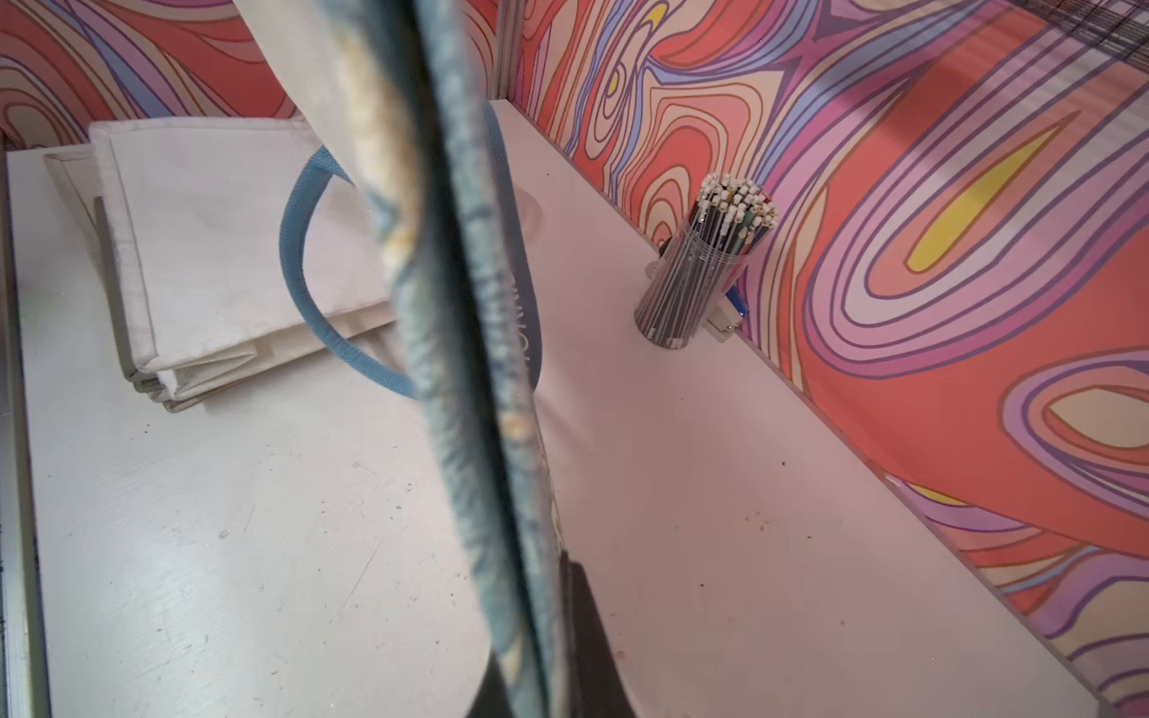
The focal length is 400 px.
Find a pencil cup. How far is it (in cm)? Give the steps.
Position in the image: (696, 273)
Edges: (654, 273), (713, 306)
Size in pixels = √((713 − 654)² + (306 − 273)²) = 68 px
Actual size ≈ 7.7 cm
Depth = focal length × actual size ÷ size in pixels = 400 × 7.7 ÷ 68 = 45.3 cm
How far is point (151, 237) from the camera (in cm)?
38.3
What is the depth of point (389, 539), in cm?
33.8
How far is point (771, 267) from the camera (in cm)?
54.2
